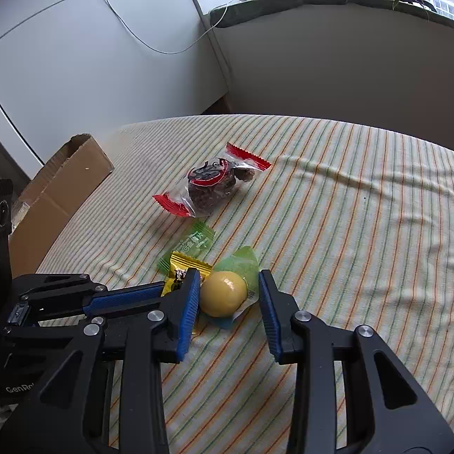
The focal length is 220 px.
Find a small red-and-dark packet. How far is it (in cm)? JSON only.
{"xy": [208, 183], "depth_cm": 14.9}
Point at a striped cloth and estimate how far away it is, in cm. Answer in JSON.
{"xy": [381, 229], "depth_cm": 11.3}
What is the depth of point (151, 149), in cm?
26.9
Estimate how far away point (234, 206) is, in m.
0.163
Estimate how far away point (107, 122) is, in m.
0.389
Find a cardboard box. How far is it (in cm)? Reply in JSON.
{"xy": [78, 167], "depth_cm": 22.7}
